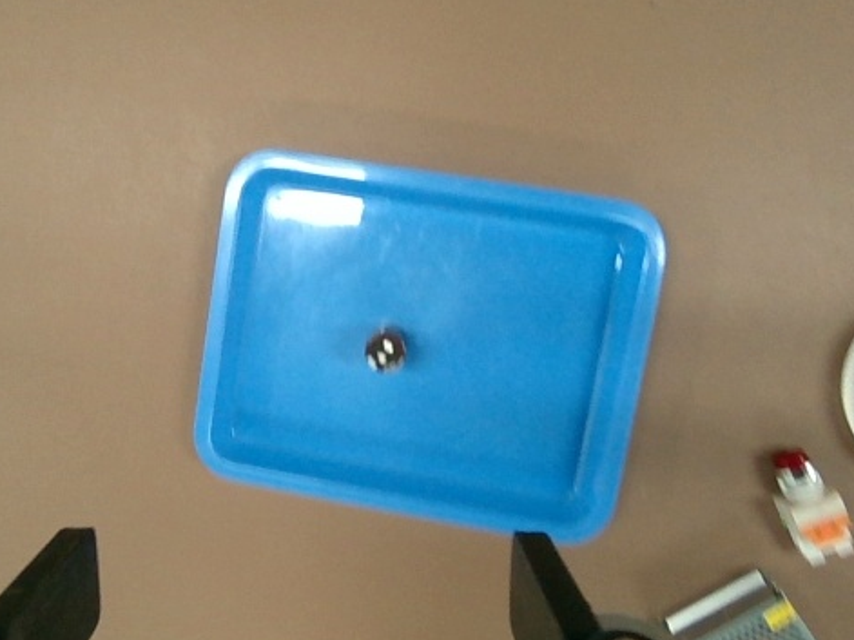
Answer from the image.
**In this image, how far are the gripper's fingertips from the tray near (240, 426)? (in cm)**
43.3 centimeters

